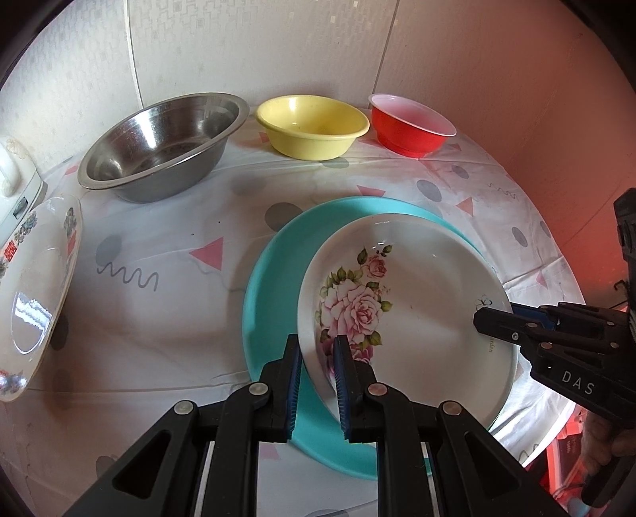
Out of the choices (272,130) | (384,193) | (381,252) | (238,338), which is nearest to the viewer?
(238,338)

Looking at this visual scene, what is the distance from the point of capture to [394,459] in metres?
0.046

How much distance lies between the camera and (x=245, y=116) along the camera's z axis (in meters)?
0.169

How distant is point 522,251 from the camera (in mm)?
216

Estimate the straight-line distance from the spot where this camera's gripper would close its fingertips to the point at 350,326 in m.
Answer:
0.023

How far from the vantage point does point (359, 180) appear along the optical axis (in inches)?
8.53

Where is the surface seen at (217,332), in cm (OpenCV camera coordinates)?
(-5.9, 3.2, 13.4)

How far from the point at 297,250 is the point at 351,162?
13.3 cm

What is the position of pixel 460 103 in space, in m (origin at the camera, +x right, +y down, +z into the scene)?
(0.339, -0.409, 0.389)

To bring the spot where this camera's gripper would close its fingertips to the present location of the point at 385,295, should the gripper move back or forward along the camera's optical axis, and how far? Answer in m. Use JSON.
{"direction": "forward", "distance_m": 0.024}

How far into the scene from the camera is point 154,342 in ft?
0.406

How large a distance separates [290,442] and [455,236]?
173mm

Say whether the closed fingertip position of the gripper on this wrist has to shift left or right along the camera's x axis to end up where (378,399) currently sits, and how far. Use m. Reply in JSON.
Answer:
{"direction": "right", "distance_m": 0.020}

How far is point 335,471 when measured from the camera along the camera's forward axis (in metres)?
0.103

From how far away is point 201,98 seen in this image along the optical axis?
19.7 cm

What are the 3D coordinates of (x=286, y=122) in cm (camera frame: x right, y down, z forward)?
(-3.5, -17.7, 23.7)

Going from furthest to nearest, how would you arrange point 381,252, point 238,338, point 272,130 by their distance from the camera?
point 272,130, point 381,252, point 238,338

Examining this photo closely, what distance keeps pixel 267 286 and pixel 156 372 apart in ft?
0.291

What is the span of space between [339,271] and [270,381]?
8.2cm

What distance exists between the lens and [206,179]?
0.195m

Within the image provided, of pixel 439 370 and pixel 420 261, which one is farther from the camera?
pixel 420 261

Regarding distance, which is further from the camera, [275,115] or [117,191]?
[275,115]

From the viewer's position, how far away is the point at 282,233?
6.34 inches

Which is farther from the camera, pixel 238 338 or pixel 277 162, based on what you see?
pixel 277 162

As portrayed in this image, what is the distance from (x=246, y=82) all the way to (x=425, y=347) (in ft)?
1.323

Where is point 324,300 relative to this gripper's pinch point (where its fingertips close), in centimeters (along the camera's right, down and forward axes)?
(0.5, -2.2, 0.7)

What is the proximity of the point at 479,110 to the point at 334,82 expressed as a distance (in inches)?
16.33
